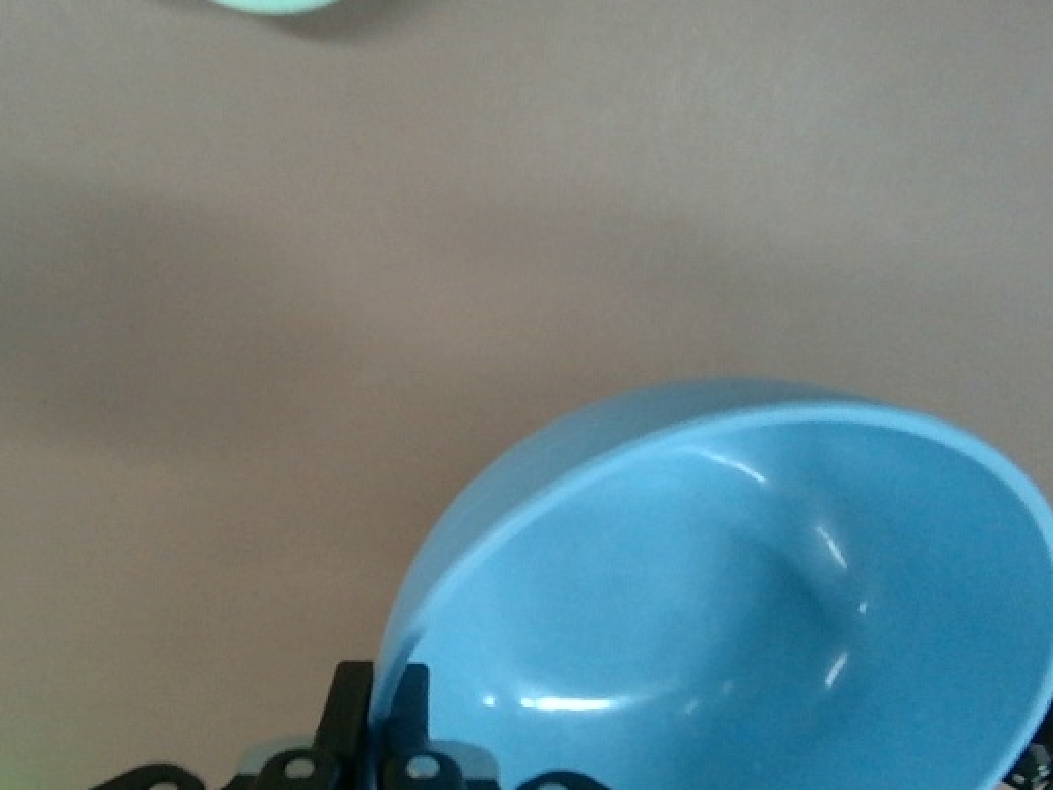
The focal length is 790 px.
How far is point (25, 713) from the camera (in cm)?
52.8
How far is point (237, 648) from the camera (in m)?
0.53
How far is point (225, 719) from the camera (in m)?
0.55
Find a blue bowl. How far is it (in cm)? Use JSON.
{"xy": [770, 607], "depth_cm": 18.9}
